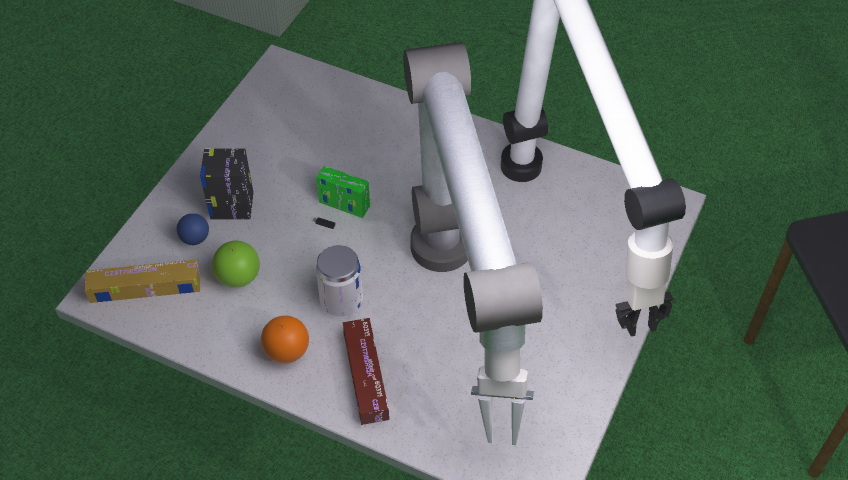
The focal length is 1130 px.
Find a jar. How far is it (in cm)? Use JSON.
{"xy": [339, 280], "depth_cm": 184.1}
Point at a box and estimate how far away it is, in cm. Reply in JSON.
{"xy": [227, 183], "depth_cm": 197.1}
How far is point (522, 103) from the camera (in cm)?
195.6
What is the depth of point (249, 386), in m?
1.842
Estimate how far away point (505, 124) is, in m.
2.041
